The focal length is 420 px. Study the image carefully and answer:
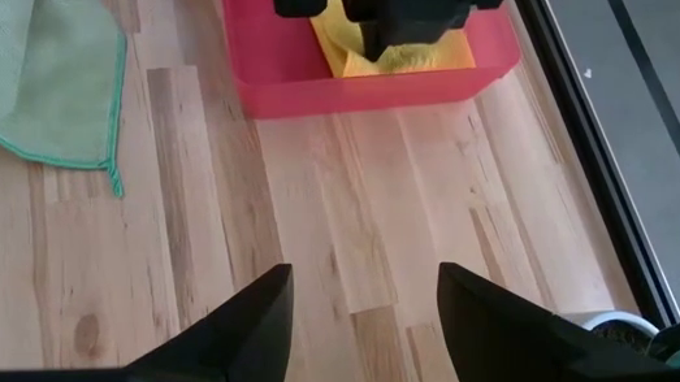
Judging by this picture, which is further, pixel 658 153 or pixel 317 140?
pixel 658 153

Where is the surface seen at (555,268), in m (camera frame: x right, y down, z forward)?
(0.202, 0.073, 0.396)

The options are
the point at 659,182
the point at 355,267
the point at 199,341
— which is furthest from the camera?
the point at 659,182

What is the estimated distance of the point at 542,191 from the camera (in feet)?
1.380

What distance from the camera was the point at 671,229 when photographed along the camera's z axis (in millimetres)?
1560

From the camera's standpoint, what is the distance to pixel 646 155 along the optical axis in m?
1.657

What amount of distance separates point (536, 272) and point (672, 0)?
7.448ft

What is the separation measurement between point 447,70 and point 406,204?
122 mm

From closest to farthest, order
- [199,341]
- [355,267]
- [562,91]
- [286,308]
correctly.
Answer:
1. [199,341]
2. [286,308]
3. [355,267]
4. [562,91]

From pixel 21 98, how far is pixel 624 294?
1.839ft

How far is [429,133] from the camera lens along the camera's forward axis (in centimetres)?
41.6

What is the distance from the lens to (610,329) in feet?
1.031

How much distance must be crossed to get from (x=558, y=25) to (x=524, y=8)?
43 mm

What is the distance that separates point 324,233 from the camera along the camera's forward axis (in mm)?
362

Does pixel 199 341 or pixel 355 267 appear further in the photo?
pixel 355 267

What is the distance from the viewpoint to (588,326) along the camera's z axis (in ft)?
1.003

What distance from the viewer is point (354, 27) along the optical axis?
41.8cm

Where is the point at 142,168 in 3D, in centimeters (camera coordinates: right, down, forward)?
(-16.5, -1.9, 34.9)

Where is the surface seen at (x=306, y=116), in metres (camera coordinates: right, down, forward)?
(-0.031, -0.069, 0.395)

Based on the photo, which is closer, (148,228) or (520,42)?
(148,228)

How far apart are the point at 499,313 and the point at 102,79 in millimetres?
391

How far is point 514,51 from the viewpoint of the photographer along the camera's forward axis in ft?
1.282
